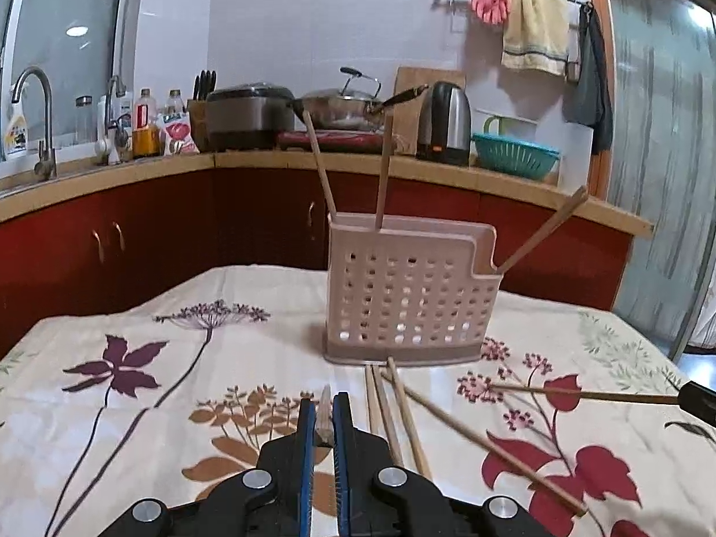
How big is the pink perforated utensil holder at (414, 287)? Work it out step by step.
True size ≈ 15.8 cm
Opposite edges: (411, 365), (417, 218)
Size in the image = √((417 − 411)² + (365 − 218)²) = 147 px
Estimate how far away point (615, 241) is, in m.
0.56
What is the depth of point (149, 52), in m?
1.04
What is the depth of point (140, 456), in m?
0.24
